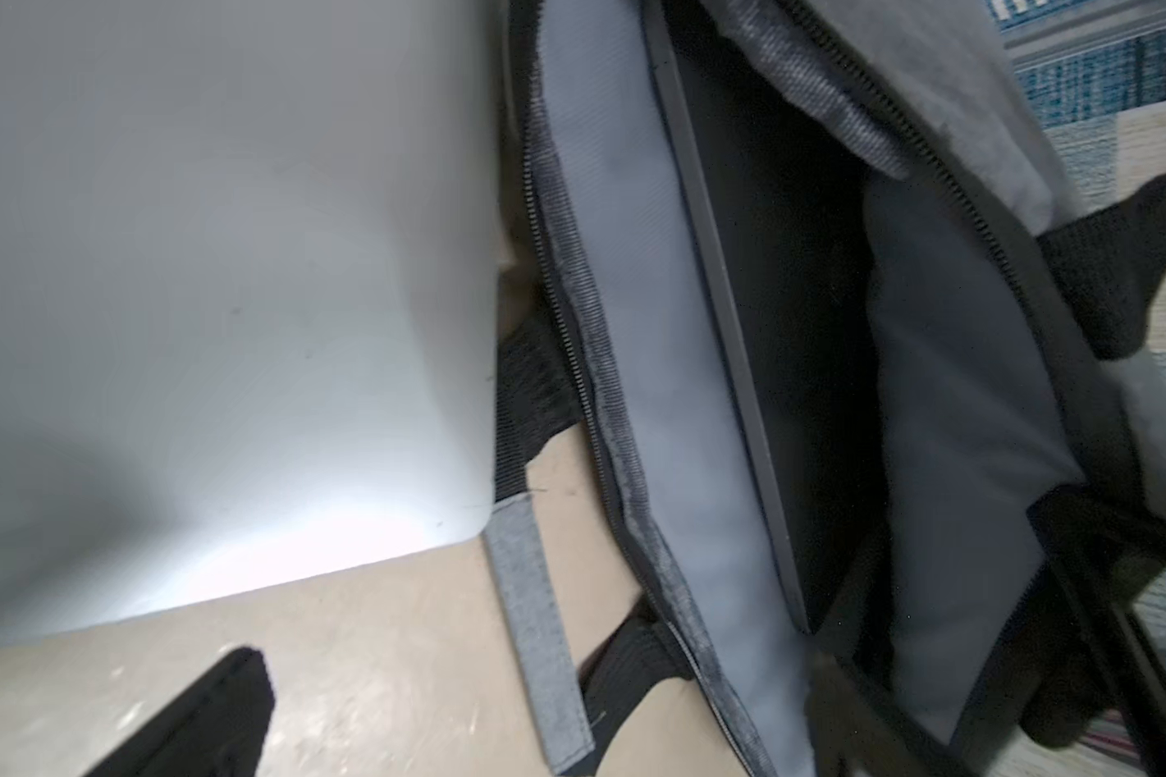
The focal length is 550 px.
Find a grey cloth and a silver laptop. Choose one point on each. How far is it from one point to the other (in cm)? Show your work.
Grey cloth: at (515, 552), depth ≈ 18.6 cm
Silver laptop: at (138, 118), depth ≈ 11.0 cm
Gap across the image ≈ 12.6 cm
Depth gap = 18.6 − 11.0 = 7.6 cm
Straight-line distance = √(gap across the image² + depth gap²) = √(12.6² + 7.6²) = 14.7 cm
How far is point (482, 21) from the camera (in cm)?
16.0
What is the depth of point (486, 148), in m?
0.162
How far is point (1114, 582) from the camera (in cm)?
16.8
